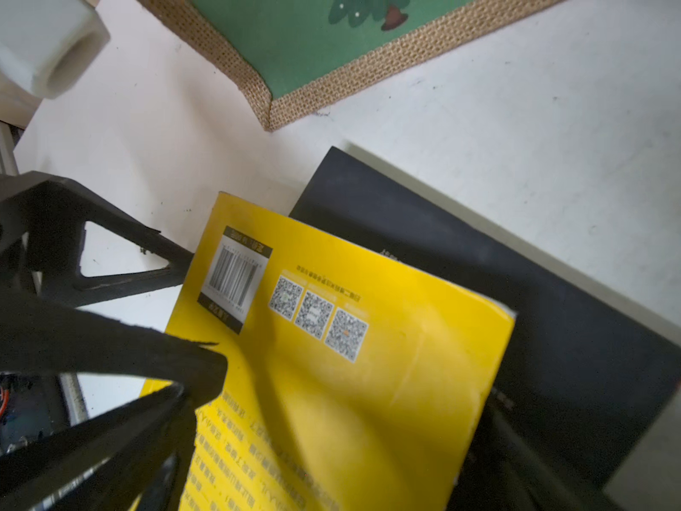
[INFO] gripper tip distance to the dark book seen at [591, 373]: 8.6 cm
